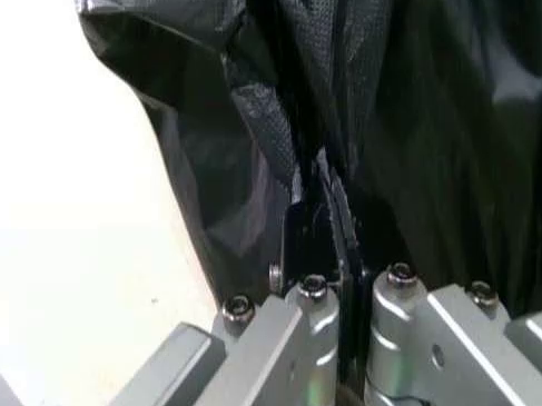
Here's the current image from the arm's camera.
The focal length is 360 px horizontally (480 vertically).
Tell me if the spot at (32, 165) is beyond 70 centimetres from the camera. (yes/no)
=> no
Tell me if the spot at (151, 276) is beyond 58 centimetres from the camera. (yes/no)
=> no
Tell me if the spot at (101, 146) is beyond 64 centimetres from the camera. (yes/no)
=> no
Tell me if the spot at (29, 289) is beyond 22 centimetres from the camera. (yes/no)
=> yes
